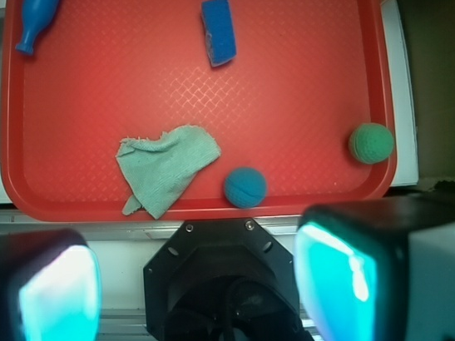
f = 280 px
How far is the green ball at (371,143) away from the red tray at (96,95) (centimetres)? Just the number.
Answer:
28.7
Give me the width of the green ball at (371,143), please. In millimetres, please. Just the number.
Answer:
44
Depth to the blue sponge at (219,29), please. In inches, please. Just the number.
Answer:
10.7
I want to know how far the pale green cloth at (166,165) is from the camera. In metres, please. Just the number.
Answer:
0.266
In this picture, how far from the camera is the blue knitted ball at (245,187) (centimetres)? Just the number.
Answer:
26.5
